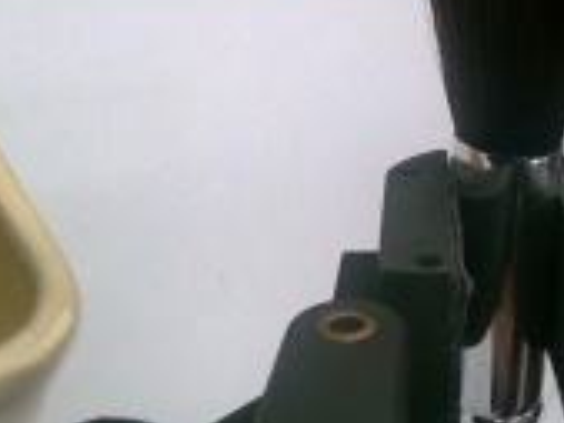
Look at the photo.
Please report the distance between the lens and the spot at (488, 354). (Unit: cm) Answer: 9.5
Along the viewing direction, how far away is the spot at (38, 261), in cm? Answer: 14.8
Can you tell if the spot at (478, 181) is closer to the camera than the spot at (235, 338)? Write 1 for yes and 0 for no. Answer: 1
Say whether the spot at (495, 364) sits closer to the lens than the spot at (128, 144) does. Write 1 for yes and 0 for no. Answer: 1
